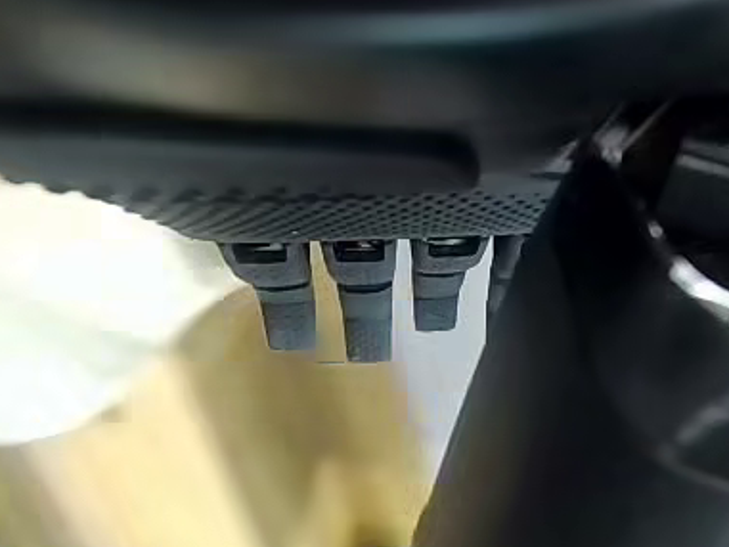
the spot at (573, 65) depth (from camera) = 2.2 in
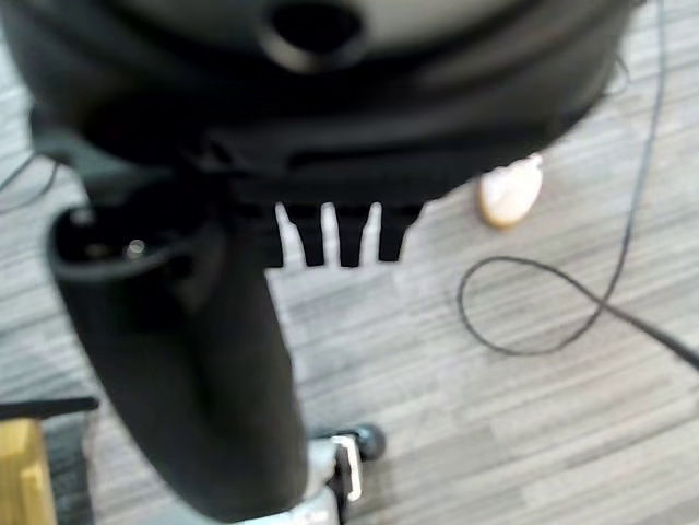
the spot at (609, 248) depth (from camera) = 21.8 in
